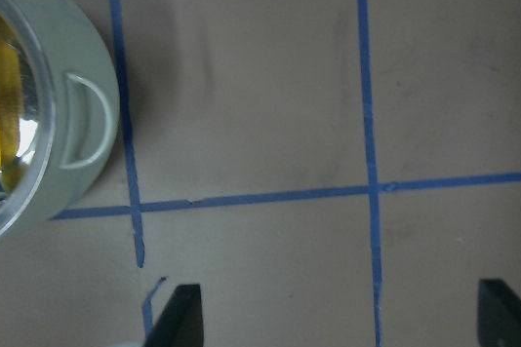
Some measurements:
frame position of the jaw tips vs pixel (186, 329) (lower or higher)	higher
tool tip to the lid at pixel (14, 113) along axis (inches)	8.3
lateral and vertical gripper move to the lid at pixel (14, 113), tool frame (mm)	left by 246 / up by 46
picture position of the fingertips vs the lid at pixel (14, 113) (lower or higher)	lower
